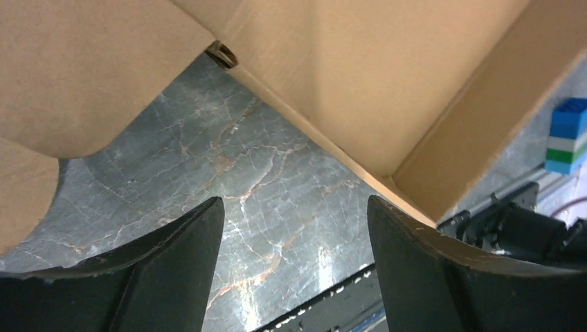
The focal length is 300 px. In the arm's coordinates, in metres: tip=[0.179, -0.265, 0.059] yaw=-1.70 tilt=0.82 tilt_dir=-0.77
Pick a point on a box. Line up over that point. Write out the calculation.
Box: pixel (410, 82)
Spot straight below the gripper: (252, 179)
Offset right in the picture ≈ 0.130 m
Offset up in the picture ≈ 0.060 m
Picture right, in the arm's axes = (cos(yaw), sin(yaw)) = (cos(-1.70), sin(-1.70)) = (-0.129, -0.992)
Picture up, in the arm's axes = (-sin(yaw), cos(yaw)) = (0.992, -0.129)
Move = offset right × picture right + offset up × picture up = 0.130 × (-0.129, -0.992) + 0.060 × (0.992, -0.129) = (0.043, -0.137) m
Target = tip + move = (0.179, -0.265) + (0.043, -0.137) = (0.222, -0.402) m
Length of the move = √(0.043² + (-0.137)²) = 0.144 m
Lined up before the move (within 0.02 m)? 0.144 ≥ 0.02, so no
